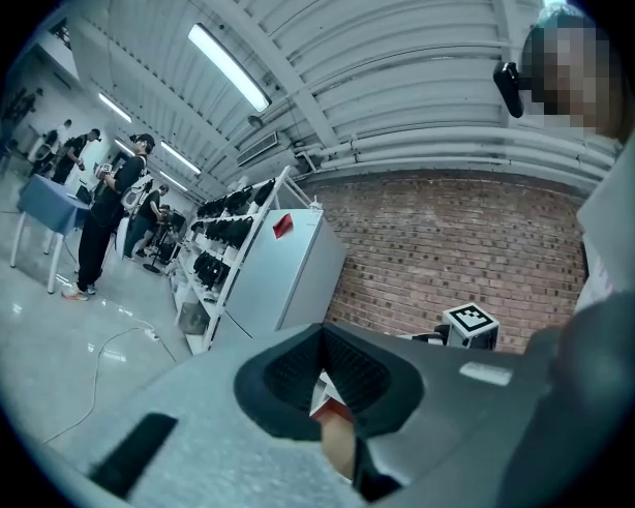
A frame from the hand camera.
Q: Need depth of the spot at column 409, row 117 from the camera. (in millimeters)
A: That's 1139 millimeters.
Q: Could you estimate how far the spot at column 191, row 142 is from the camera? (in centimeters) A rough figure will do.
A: Roughly 250 centimeters from the viewpoint.
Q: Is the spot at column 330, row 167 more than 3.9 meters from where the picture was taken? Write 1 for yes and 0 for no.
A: 0
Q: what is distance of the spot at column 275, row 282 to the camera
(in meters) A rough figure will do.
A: 0.87 meters, roughly.
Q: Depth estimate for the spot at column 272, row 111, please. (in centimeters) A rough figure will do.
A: The camera is 158 centimeters from the spot at column 272, row 111.
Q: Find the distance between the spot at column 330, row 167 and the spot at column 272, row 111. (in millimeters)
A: Estimated: 1149 millimeters.
